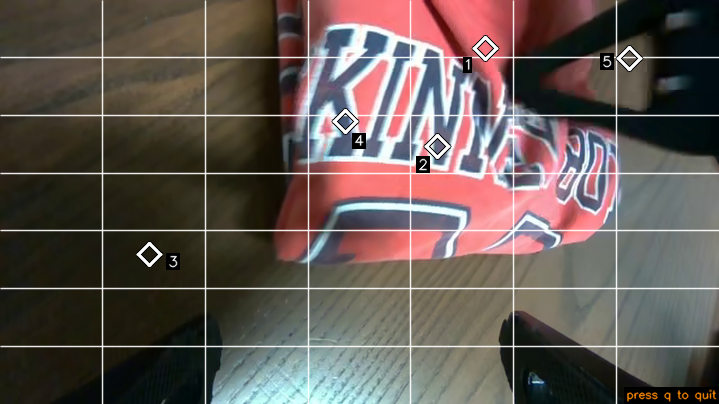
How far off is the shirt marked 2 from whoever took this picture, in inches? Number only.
5.3
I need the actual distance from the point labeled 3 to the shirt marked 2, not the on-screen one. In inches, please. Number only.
4.1
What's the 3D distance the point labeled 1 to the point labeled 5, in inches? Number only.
9.7
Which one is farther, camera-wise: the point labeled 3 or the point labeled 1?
point labeled 1
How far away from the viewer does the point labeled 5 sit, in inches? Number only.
12.3
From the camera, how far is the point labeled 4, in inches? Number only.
4.7
